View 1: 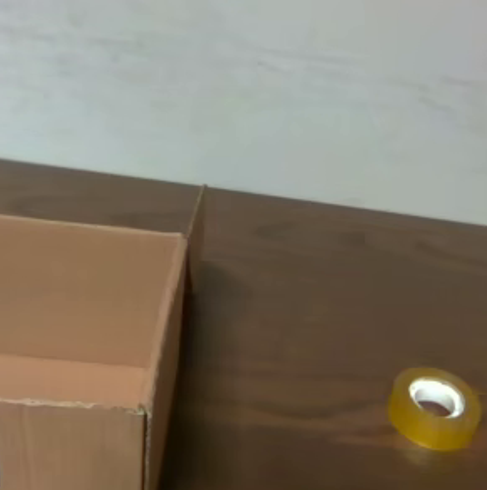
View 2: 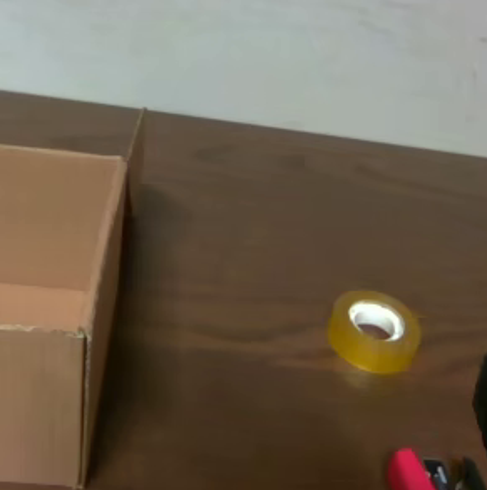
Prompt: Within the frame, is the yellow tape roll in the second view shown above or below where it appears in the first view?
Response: above

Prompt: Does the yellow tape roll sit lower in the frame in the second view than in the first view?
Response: no

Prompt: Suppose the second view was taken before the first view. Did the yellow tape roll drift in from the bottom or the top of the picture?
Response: the top

